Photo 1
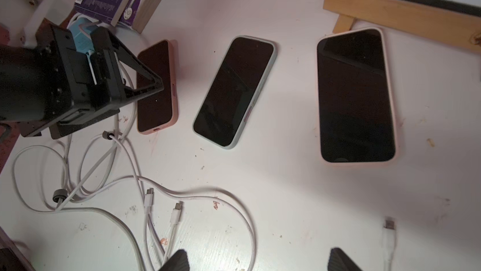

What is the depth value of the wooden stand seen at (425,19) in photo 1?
0.167 m

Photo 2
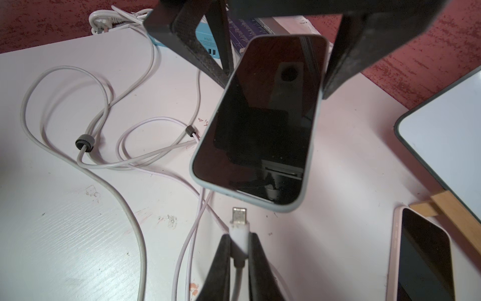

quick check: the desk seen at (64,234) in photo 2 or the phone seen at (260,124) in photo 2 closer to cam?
The phone

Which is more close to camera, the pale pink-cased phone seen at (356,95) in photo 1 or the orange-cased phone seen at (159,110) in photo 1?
The pale pink-cased phone

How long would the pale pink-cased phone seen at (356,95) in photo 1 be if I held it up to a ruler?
0.152 m

